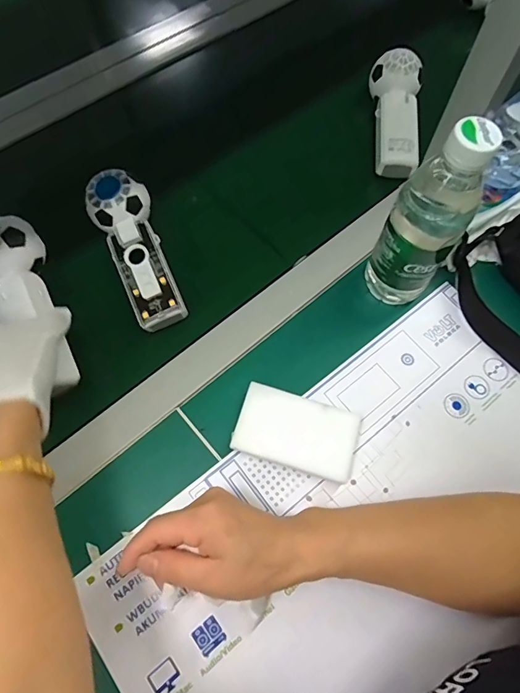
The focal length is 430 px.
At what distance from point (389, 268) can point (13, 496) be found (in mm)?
336

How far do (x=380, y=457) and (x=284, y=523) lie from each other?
11.6 cm

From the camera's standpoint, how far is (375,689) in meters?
0.316

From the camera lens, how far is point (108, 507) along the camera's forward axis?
36.3 centimetres

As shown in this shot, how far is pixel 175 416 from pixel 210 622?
0.164 meters

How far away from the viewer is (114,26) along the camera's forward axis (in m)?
0.960

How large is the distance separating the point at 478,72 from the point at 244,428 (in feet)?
1.238

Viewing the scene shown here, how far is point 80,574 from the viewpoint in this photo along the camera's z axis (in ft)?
1.086

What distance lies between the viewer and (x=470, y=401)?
0.399 m

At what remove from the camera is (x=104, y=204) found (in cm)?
42.2

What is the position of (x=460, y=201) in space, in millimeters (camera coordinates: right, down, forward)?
(150, -109, 322)

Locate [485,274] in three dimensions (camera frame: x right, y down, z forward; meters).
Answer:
(0.235, -0.075, 0.449)

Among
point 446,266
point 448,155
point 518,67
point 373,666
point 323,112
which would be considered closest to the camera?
point 448,155

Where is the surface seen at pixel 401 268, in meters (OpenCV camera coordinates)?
(0.125, -0.068, 0.379)

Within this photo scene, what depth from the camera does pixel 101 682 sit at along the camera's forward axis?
0.305m

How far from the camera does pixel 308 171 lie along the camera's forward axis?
0.689 meters

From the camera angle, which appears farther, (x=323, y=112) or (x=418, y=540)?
(x=323, y=112)

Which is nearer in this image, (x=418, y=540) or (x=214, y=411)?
(x=418, y=540)

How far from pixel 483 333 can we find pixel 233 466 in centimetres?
27.1

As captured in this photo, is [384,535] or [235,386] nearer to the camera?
[384,535]

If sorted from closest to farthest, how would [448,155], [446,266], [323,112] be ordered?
1. [448,155]
2. [446,266]
3. [323,112]

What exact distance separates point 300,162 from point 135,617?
0.643 meters

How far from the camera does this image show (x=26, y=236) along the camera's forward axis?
1.258 ft
